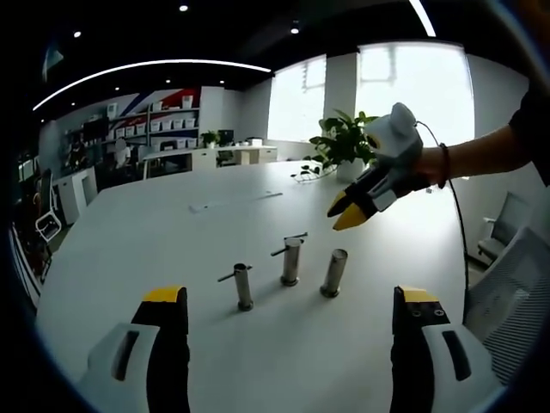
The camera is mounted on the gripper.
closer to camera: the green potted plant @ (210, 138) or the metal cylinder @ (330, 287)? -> The metal cylinder
